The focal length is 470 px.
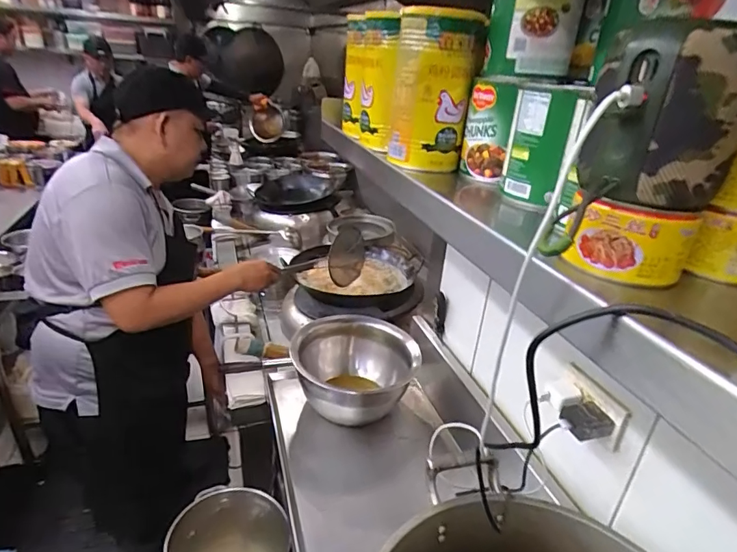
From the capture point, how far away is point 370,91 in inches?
27.79

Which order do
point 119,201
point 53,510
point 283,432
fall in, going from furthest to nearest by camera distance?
point 53,510 → point 283,432 → point 119,201

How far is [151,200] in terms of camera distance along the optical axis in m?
1.033

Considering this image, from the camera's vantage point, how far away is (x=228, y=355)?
1.396 metres

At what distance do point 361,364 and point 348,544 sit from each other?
43.3cm

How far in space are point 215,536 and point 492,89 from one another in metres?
1.159

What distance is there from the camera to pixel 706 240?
1.111 feet

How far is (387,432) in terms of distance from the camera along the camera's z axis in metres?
1.062

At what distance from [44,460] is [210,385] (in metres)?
1.108

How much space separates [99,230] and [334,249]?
646mm

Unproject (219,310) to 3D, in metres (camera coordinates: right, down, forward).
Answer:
(-0.492, 0.113, 1.544)

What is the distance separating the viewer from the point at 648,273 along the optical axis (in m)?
0.317

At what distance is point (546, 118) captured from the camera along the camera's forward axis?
45.9 cm

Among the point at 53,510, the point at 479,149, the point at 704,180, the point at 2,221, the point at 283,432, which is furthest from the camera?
the point at 2,221

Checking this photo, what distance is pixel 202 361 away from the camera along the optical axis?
1269 millimetres

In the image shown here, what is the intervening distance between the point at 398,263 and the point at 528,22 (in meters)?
1.367

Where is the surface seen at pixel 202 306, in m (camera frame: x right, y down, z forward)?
(-0.399, 0.073, 1.123)

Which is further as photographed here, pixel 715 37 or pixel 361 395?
pixel 361 395

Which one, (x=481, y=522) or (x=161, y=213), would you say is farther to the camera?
(x=161, y=213)

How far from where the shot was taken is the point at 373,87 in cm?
69.2

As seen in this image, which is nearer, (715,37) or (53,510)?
(715,37)

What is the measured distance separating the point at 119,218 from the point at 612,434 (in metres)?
0.969

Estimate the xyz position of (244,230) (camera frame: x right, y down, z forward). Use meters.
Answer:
(-0.621, -0.225, 2.333)
